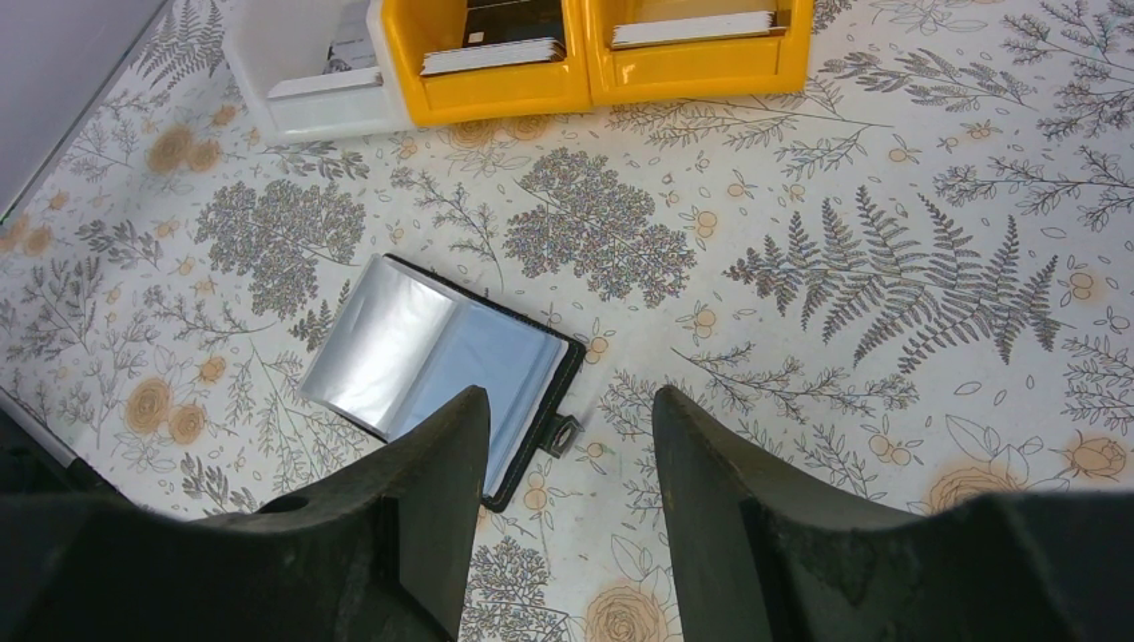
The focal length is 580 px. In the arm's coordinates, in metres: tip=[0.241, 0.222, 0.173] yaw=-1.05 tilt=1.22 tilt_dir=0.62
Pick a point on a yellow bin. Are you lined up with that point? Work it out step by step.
Yellow bin: at (738, 66)
Going straight down, the gripper lands at: (659, 463)
Error right in the picture ≈ 0.061 m
Error up in the picture ≈ 0.207 m
Picture right, in the arm's axes = (cos(yaw), sin(yaw)) = (cos(-1.05), sin(-1.05)) = (0.498, -0.867)
Picture up, in the arm's axes = (-sin(yaw), cos(yaw)) = (0.867, 0.498)
Move = error right × picture right + error up × picture up = 0.061 × (0.498, -0.867) + 0.207 × (0.867, 0.498) = (0.210, 0.050) m
New position = tip + move = (0.241, 0.222) + (0.210, 0.050) = (0.451, 0.272) m
Length of the move = √(0.210² + 0.050²) = 0.216 m
Lined up (within 0.02 m)? 0.216 ≥ 0.02, so no
